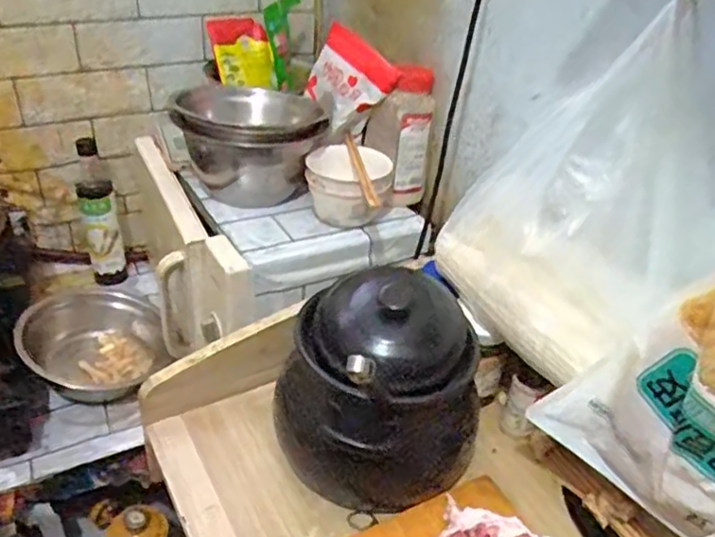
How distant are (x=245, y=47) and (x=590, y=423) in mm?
791

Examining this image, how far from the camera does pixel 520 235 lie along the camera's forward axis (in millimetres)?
617

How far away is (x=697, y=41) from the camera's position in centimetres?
47.9

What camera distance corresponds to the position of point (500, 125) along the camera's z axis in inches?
30.35

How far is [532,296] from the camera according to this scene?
602 mm

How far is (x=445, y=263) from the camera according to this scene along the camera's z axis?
27.13 inches

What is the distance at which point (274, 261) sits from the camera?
78.3 centimetres

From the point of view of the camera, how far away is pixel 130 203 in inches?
43.77

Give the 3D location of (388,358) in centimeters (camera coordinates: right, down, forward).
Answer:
(2.8, 8.2, 58.2)

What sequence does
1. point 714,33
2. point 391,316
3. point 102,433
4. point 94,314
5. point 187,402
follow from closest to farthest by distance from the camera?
point 714,33 < point 391,316 < point 187,402 < point 102,433 < point 94,314

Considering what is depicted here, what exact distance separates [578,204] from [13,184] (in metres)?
0.895

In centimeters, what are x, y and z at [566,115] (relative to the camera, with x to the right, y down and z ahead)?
(18.7, -13.6, 57.0)

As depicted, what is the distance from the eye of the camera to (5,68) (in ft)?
3.061

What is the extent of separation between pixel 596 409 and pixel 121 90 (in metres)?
0.870

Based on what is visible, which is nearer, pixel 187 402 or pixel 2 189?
pixel 187 402

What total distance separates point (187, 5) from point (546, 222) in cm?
72.4

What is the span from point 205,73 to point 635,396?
0.832m

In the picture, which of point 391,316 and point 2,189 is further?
point 2,189

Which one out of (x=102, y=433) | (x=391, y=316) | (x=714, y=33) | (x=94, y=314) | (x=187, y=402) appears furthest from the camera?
(x=94, y=314)

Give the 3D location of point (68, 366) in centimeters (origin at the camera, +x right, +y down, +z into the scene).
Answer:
(-43.4, 14.7, 96.0)

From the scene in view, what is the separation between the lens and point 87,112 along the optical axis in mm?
1002

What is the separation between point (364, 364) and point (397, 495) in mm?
237

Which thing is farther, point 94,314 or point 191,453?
point 94,314
